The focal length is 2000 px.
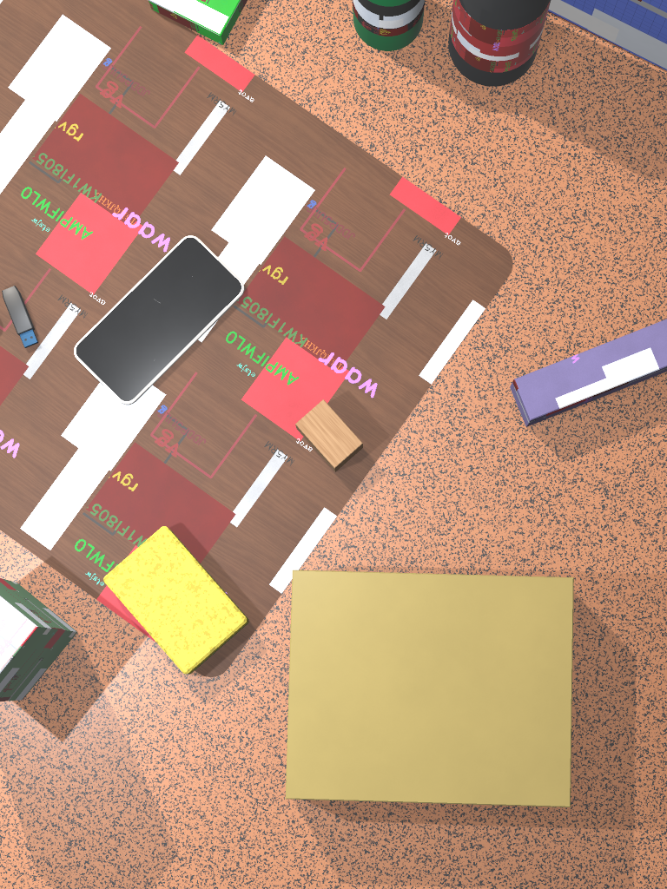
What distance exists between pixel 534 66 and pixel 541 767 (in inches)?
23.21

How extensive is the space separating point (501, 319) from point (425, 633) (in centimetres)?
28.2

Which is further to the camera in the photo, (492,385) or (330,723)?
(492,385)

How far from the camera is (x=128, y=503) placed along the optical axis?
166.2 cm

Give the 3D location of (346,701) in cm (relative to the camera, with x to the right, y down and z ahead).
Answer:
(1.0, 20.1, 156.2)

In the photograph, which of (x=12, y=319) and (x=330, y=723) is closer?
(x=330, y=723)

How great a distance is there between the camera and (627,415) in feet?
5.46

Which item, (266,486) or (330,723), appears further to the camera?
(266,486)

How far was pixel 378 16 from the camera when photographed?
1615 mm

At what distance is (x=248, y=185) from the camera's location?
1.69 m

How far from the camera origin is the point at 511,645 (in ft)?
5.13

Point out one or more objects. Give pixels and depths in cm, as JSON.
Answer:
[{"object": "box", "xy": [430, 688], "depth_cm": 156.2}, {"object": "plug", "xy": [19, 316], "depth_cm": 167.1}]

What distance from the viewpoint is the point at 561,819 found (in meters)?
1.63

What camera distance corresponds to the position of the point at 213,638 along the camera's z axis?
1616 mm

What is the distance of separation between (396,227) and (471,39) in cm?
17.5

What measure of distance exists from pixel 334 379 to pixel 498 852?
41.0 cm

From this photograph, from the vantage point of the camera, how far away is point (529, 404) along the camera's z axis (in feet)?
5.31

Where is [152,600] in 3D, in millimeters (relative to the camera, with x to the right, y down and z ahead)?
(-146, 126, 1621)
